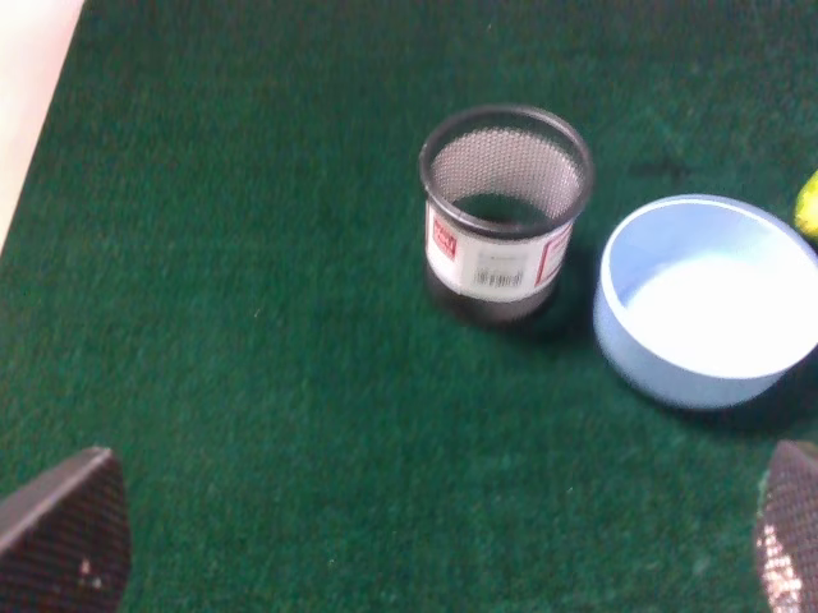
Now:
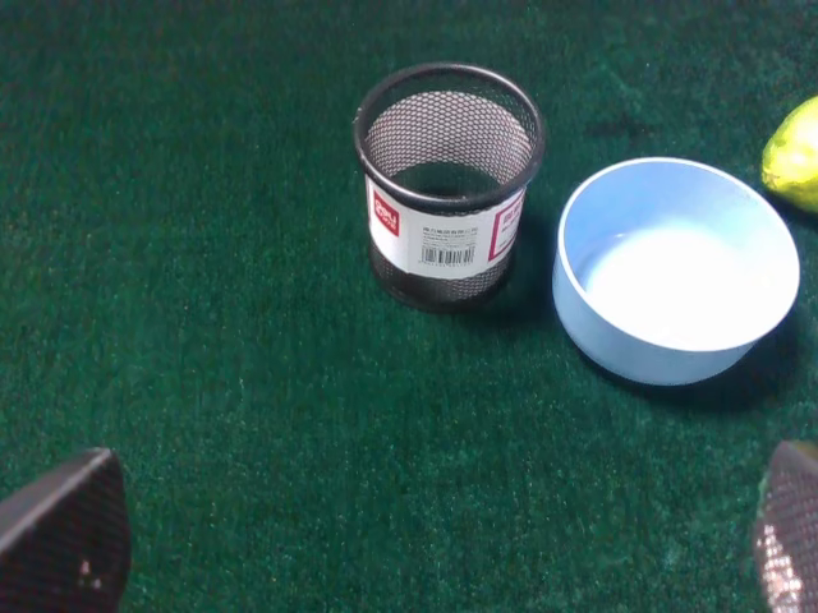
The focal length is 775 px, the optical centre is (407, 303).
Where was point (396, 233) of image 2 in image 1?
[452, 256]
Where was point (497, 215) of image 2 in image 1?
[546, 245]
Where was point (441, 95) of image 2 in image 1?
[498, 134]
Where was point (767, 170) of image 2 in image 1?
[799, 215]
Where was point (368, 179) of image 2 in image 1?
[429, 206]
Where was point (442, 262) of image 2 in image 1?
[493, 285]
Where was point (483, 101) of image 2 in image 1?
[537, 141]
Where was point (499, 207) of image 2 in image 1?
[547, 238]
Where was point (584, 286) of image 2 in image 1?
[624, 313]
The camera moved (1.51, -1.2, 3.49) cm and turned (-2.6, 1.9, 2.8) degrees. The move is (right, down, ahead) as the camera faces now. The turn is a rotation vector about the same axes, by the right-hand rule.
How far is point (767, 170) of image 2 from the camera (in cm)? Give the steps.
Match in image 1: (799, 215)
Lens distortion: small
Corrected for the turn = (799, 215) rotated by (2.6, -1.9, -2.8) degrees = (764, 163)
Shift in y = 163 - 170 = -7 px, too small to triangulate
Estimated depth: about 44.1 cm
